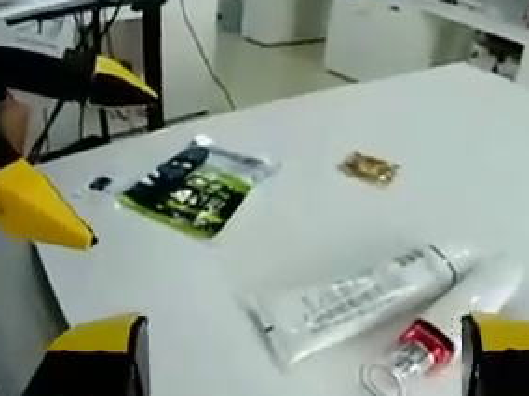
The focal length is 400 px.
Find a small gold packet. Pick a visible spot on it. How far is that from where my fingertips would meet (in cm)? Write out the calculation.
Where the fingertips would meet: pixel (338, 309), depth ~ 12.8 cm
Small gold packet: pixel (362, 166), depth ~ 48.5 cm
Ahead = object depth - fingertip depth = 48.5 - 12.8 = 35.7 cm
Right of the fingertips ~ 5.9 cm
Down from the fingertips ~ -3.3 cm
Straight-line distance = sqrt(ahead**2 + right**2 + down**2) = sqrt(35.7**2 + 5.9**2 + (-3.3)**2) = 36.3 cm
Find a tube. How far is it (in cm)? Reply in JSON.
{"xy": [308, 318], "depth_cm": 25.9}
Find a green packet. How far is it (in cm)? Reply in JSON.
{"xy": [192, 192], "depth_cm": 38.7}
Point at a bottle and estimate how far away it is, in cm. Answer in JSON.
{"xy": [427, 346], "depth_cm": 22.1}
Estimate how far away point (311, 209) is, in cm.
39.4
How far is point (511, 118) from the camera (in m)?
0.736
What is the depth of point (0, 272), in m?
0.249
